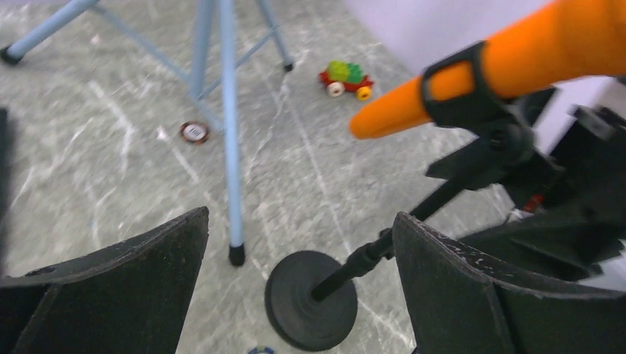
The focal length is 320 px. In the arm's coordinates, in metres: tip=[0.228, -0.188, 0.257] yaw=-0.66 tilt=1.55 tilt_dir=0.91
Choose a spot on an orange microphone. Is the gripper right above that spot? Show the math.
Orange microphone: pixel (562, 46)
Going straight down, the gripper lands at: (220, 330)
Error right in the picture ≈ 0.081 m
Error up in the picture ≈ 0.049 m
Picture right, in the arm's axes = (cos(yaw), sin(yaw)) = (cos(-0.66), sin(-0.66)) = (0.790, -0.613)
Picture up, in the arm's axes = (-sin(yaw), cos(yaw)) = (0.613, 0.790)
Move = error right × picture right + error up × picture up = 0.081 × (0.790, -0.613) + 0.049 × (0.613, 0.790) = (0.094, -0.011) m
New position = tip + move = (0.228, -0.188) + (0.094, -0.011) = (0.322, -0.199) m
Length of the move = √(0.094² + (-0.011)²) = 0.095 m
Lined up (within 0.02 m)? 0.095 ≥ 0.02, so no
